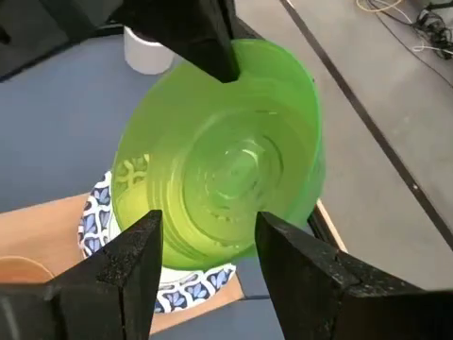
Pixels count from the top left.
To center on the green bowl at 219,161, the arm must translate right.
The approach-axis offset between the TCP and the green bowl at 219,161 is nine centimetres.
